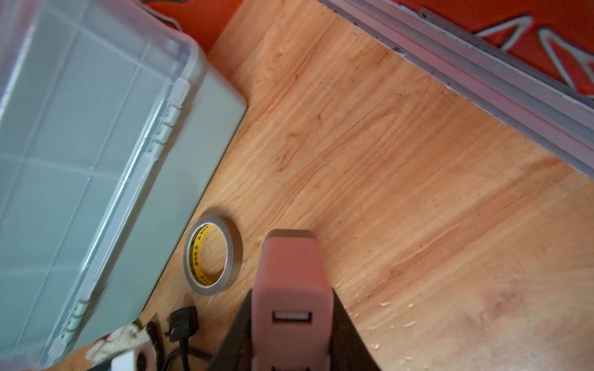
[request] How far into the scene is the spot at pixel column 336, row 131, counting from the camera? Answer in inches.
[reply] 9.6
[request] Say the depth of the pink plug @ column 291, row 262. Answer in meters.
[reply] 0.079
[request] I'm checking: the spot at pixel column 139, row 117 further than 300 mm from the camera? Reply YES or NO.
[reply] NO
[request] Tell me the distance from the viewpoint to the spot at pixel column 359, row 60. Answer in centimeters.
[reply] 24.6
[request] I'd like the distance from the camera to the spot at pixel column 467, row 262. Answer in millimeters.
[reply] 169
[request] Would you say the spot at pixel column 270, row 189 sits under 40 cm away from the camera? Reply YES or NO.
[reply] YES
